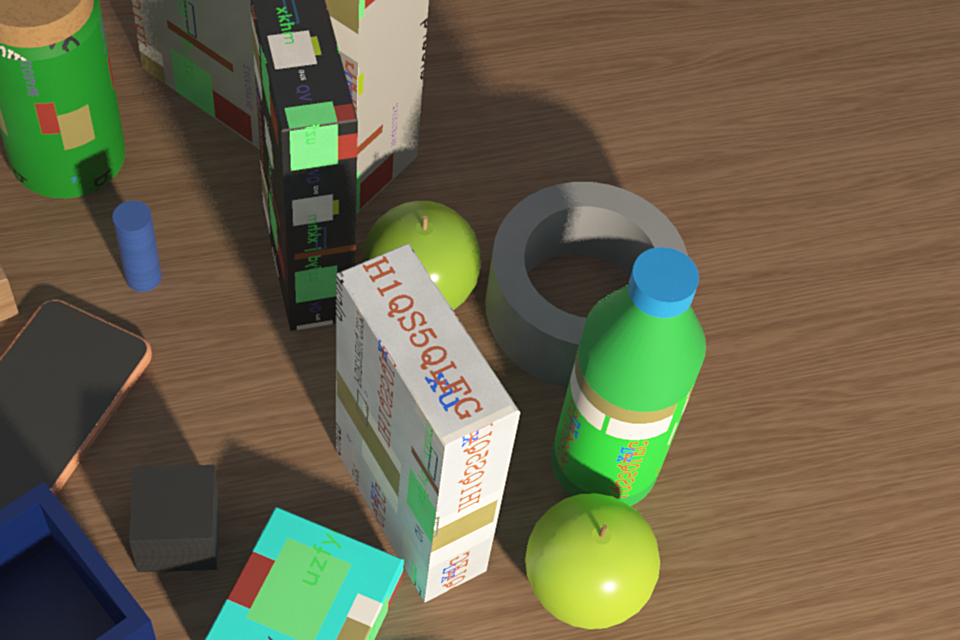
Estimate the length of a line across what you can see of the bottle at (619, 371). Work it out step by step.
Actual size ≈ 5.8 cm
Edge pixels: (575, 359), (690, 391)
Size in pixels = √((690 - 575)² + (391 - 359)²) = 119 px
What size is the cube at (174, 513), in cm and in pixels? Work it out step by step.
Actual size ≈ 5.4 cm
Edge pixels: (174, 466), (174, 570)
Size in pixels = 570 - 466 = 104 px
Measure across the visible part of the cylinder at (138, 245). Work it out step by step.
Actual size ≈ 2.0 cm
Edge pixels: (119, 249), (155, 243)
Size in pixels = √((155 - 119)² + (249 - 243)²) = 36 px
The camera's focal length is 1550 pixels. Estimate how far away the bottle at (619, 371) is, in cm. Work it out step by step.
Distance = focal length × actual size / size in pixels = 1550 × 5.8 / 119 = 75.5 cm
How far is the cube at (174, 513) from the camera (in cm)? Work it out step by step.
Distance = focal length × actual size / size in pixels = 1550 × 5.4 / 104 = 80.5 cm
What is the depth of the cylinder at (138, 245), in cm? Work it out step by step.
Distance = focal length × actual size / size in pixels = 1550 × 2.0 / 36 = 86.1 cm
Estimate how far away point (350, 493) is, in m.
0.831
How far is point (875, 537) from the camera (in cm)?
84.2
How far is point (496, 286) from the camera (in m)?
0.857
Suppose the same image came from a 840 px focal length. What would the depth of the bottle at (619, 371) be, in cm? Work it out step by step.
Distance = focal length × actual size / size in pixels = 840 × 5.8 / 119 = 40.9 cm
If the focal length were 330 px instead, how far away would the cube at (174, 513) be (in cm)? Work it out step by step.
Distance = focal length × actual size / size in pixels = 330 × 5.4 / 104 = 17.1 cm
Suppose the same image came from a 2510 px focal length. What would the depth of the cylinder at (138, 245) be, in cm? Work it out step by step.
Distance = focal length × actual size / size in pixels = 2510 × 2.0 / 36 = 139.4 cm
